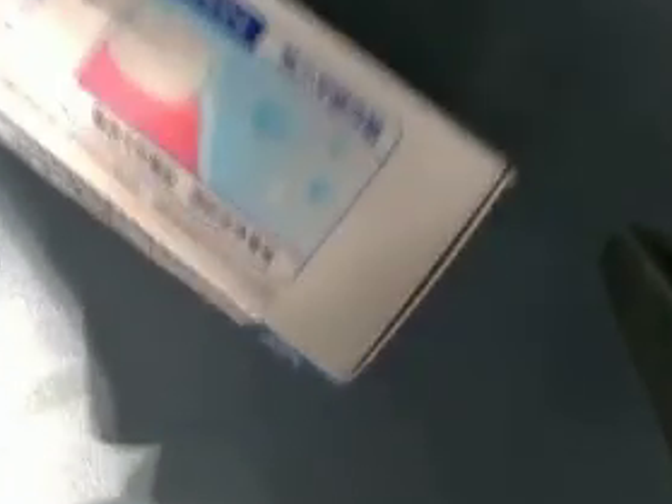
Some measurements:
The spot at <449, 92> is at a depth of one hundred eighty millimetres.
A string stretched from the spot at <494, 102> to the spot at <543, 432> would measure seventy-four millimetres.
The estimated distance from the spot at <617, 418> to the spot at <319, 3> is one hundred thirteen millimetres.
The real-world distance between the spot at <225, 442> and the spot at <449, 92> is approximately ninety-one millimetres.
